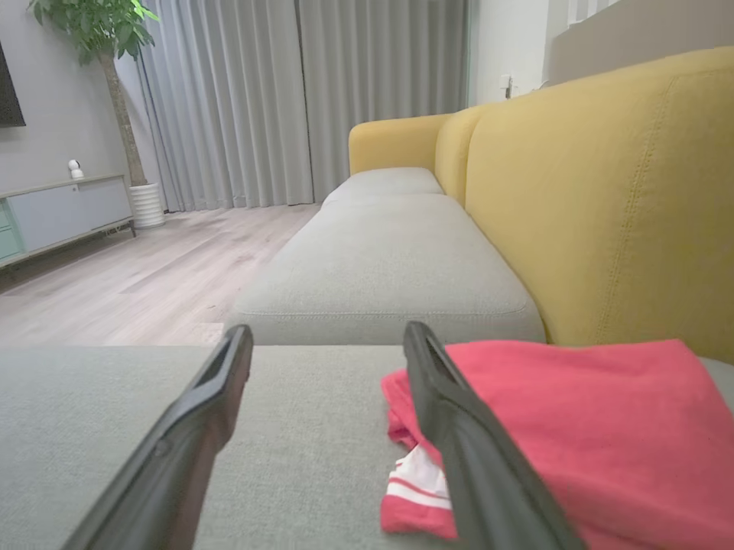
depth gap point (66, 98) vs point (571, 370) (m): 2.4
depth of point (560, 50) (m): 1.5
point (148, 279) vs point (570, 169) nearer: point (570, 169)
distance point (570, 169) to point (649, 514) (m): 0.5
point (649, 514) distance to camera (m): 0.2
